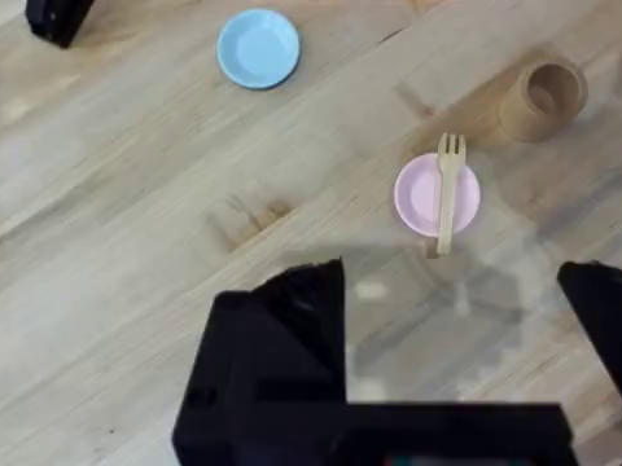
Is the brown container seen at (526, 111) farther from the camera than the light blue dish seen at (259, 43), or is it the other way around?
light blue dish
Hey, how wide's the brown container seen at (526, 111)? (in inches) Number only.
2.1
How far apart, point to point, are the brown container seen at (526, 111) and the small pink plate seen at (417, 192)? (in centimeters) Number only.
11.6
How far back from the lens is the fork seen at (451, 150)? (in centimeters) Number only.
43.5
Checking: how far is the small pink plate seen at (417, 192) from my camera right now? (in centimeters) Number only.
44.5
